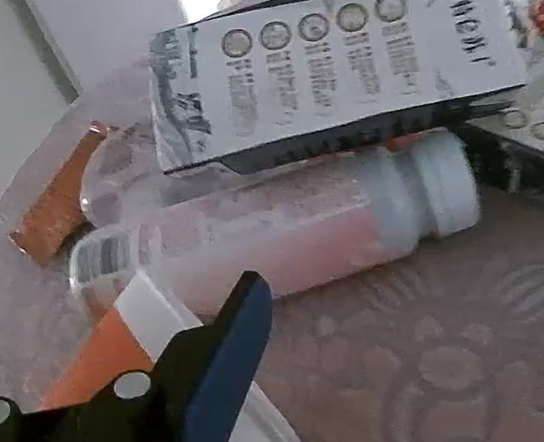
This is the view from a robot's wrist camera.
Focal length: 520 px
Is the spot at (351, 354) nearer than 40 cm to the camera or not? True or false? true
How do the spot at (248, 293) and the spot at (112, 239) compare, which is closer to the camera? the spot at (248, 293)
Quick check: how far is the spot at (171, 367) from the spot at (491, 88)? 13 cm
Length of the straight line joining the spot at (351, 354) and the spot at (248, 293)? 9 cm
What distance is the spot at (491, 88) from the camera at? 15 cm
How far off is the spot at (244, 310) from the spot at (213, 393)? 2 cm
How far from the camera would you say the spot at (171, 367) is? 9 cm
